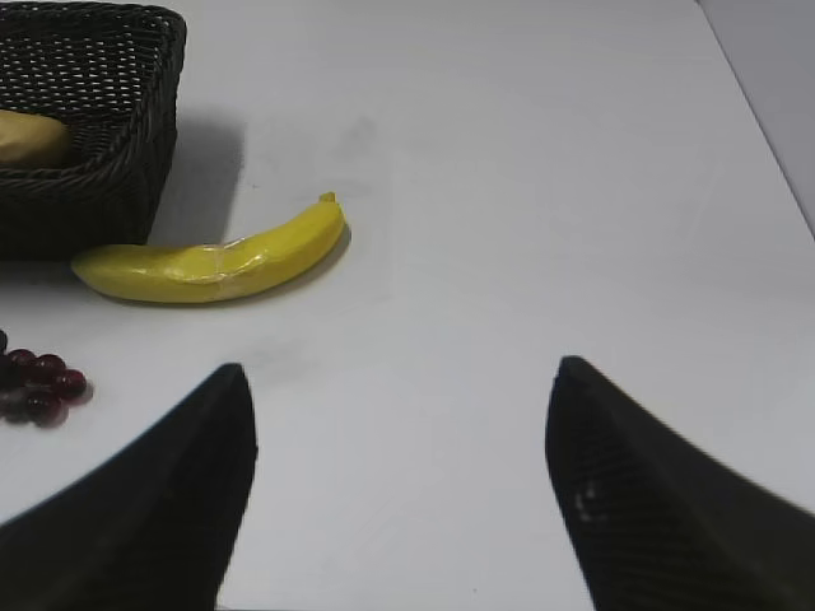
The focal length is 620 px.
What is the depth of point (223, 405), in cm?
10.2
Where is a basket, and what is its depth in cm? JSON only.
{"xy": [101, 177], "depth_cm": 35.8}
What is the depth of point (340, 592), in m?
0.307
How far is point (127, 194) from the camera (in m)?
0.391
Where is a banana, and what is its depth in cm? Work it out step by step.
Location: (217, 261)
Edges: (97, 291), (344, 231)
Span in pixels = √((344 - 97)² + (291 - 231)²) = 254 px
Real span ≈ 16.4 cm
Depth = focal length · real span / span in pixels = 620 · 16.4 / 254 = 40.0 cm
